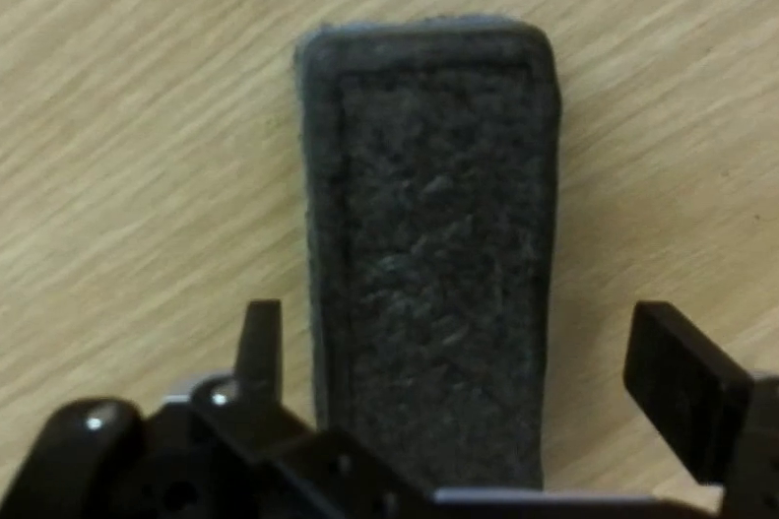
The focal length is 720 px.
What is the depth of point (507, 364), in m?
0.152
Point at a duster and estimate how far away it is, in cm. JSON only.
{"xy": [436, 240], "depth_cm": 14.4}
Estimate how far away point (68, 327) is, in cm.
17.0
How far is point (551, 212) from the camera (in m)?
0.145
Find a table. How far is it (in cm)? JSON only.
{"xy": [77, 192], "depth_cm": 15.9}
